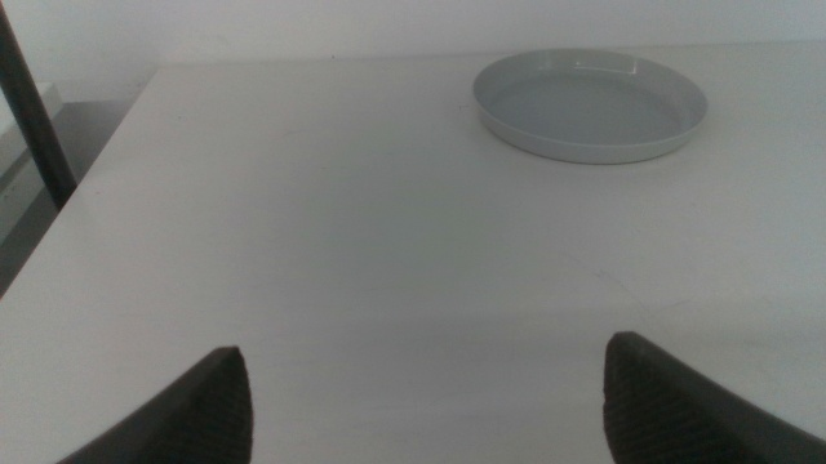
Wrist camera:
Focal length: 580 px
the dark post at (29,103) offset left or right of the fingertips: Left: 0.246 meters
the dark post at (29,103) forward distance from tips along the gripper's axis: 0.274 meters
